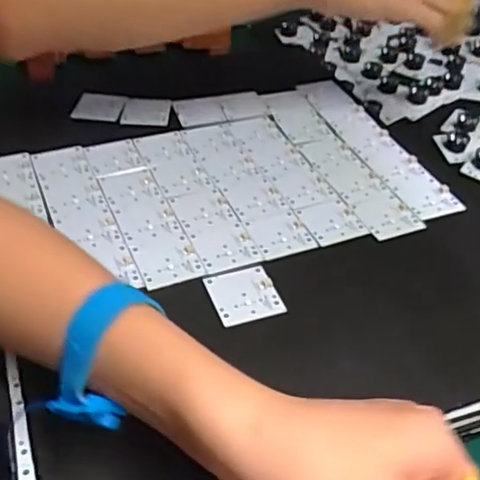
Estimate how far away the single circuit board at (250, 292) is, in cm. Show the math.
Edge pixels: (213, 305), (276, 288)
Actual size ≈ 4.4 cm
Size in the image = √((276 - 213)² + (305 - 288)²) = 65 px
Focal length ≈ 590 px
Depth = focal length × actual size / size in the image = 590 × 4.4 / 65 = 39.9 cm
